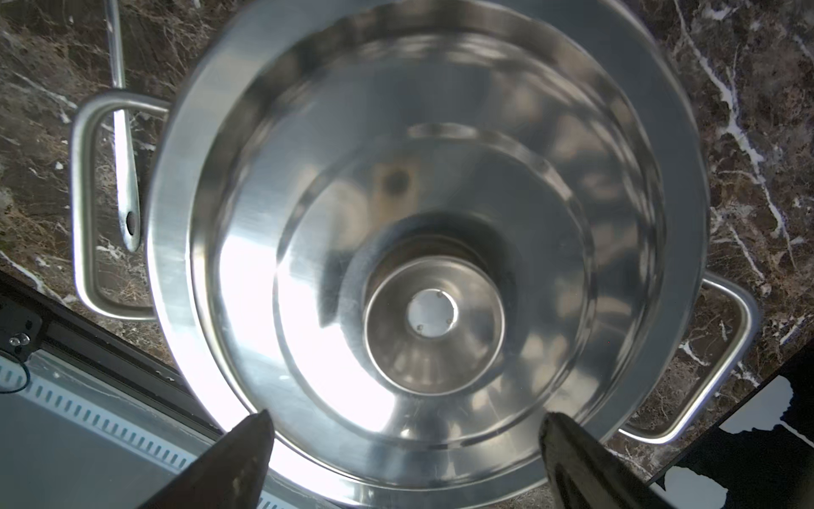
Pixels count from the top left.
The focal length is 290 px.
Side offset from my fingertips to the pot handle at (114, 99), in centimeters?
Around 11.3 cm left.

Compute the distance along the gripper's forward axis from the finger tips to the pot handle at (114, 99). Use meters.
0.061 m along the approach axis.

